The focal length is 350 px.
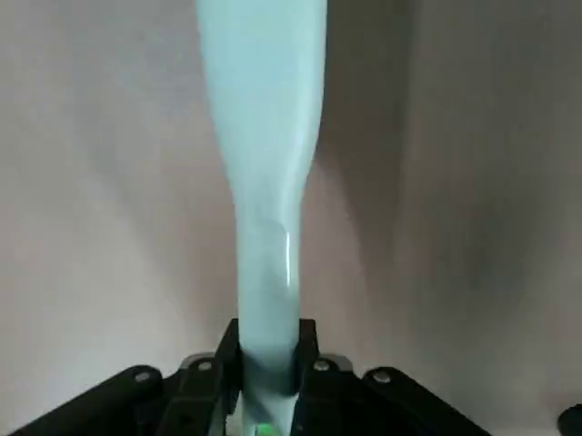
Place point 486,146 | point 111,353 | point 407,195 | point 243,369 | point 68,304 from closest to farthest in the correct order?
point 243,369
point 486,146
point 407,195
point 68,304
point 111,353

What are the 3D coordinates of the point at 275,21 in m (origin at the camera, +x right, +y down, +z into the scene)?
(-0.005, -0.056, 0.098)

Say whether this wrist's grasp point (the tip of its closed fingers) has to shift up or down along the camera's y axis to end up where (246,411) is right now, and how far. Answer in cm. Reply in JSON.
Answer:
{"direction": "down", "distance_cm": 2.4}

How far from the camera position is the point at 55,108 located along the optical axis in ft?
0.694

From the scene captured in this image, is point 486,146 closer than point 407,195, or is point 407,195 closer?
point 486,146

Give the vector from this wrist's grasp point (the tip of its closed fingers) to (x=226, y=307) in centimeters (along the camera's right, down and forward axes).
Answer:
(-5.1, 2.6, 16.3)

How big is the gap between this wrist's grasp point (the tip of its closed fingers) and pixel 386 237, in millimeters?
139

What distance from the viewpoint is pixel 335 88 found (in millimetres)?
199

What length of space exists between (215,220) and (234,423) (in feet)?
0.479

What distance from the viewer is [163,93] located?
0.204 meters

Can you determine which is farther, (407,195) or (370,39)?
(407,195)

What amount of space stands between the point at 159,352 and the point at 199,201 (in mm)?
207

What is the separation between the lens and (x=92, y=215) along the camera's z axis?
0.261 meters

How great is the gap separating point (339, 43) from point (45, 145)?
0.641 feet

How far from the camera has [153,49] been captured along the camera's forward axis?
19.0cm

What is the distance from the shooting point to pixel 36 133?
0.729 feet

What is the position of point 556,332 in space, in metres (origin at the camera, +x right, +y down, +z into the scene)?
(0.246, 0.102, 0.325)

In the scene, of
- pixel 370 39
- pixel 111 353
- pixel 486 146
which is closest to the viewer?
pixel 370 39

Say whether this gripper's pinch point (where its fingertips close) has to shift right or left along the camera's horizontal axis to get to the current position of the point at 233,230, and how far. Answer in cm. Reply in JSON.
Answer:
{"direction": "left", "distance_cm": 3.6}

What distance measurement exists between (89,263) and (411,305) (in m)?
0.276

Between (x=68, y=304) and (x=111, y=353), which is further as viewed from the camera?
(x=111, y=353)

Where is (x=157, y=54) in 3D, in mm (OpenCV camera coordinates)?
(-73, -92, 191)

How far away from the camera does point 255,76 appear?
0.104 m

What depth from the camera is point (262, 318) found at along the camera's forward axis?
127mm

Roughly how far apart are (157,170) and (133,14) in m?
0.092

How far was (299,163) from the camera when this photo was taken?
11.6 cm

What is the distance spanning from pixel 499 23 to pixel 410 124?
0.064 m
